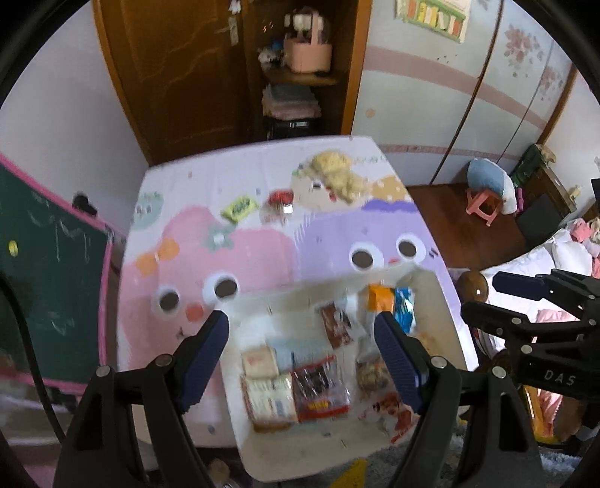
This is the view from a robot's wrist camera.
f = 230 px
In the real scene, the point at (307, 136) and the point at (261, 173) are separated by 821 mm, point to point.
The range from the camera to the point at (287, 264) is 399 mm.
A string stretched from the point at (182, 365) to the point at (287, 264) would measure 327 mm.
Relative to the camera, the point at (160, 364) sits at a depth of 71 mm.
The range from the camera to the point at (182, 365) is 74 mm.
The point at (307, 136) is at a depth of 1165 mm.
